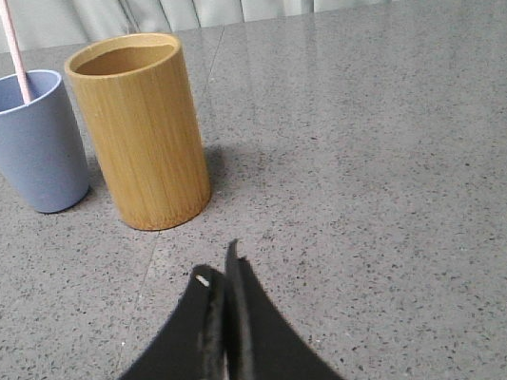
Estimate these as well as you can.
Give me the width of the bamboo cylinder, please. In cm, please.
7.6 cm.
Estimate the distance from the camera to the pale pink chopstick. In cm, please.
39.2 cm.
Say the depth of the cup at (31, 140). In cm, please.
35.4 cm.
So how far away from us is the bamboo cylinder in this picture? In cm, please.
29.5 cm.
